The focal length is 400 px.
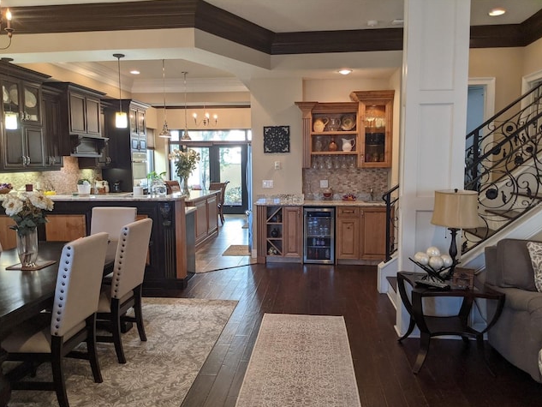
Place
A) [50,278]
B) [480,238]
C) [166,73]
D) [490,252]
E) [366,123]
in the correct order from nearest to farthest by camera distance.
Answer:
[50,278]
[490,252]
[480,238]
[366,123]
[166,73]

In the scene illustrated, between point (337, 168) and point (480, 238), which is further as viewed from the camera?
point (337, 168)

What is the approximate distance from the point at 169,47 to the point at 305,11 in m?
1.66

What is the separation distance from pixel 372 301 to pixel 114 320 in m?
2.74

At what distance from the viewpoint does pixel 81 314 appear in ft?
8.41

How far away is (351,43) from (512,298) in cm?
401

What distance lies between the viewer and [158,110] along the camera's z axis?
10281 mm

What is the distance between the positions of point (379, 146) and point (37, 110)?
5.18m

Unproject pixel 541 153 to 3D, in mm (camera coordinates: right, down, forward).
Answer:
(3344, -614, 4911)

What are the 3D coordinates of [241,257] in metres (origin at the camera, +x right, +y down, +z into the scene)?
(-0.47, 0.88, 6.46)

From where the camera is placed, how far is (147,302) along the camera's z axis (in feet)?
14.5

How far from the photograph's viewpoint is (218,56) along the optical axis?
15.8ft

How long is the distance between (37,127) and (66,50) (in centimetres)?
174

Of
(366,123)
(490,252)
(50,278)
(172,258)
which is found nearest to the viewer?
(50,278)

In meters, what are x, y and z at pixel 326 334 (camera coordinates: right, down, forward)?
(0.50, 1.17, 3.55)

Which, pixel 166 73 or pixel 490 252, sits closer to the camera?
pixel 490 252

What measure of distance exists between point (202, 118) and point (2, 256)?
7.76m

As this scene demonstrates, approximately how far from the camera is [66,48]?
460cm

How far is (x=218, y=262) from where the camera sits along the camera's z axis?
242 inches

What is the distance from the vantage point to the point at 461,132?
3323 mm

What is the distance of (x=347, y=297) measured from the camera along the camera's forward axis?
180 inches

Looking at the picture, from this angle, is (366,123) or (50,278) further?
(366,123)

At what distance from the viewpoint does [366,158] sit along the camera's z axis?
627cm
